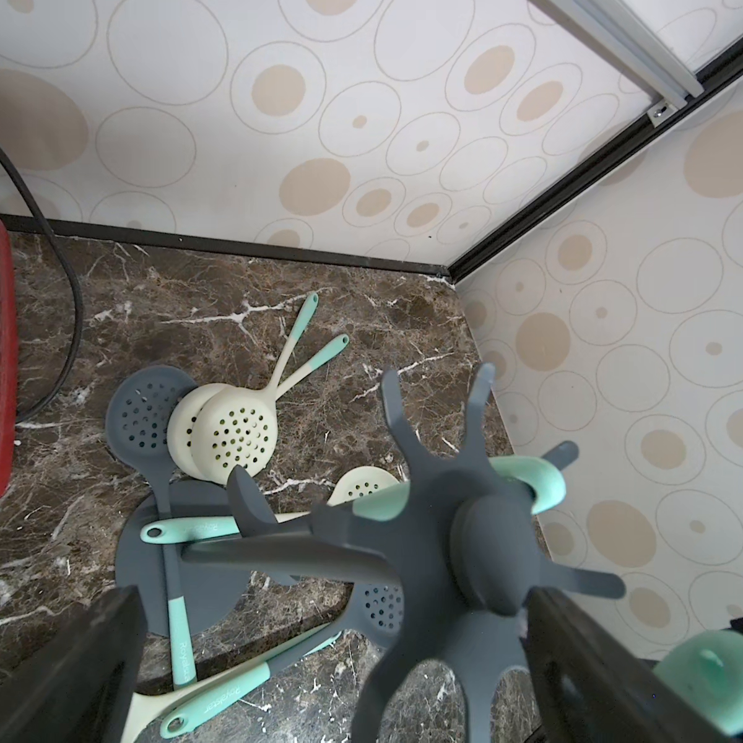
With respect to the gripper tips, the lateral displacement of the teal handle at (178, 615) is 0.15 metres to the left.
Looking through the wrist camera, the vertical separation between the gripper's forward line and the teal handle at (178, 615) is 0.29 metres down.
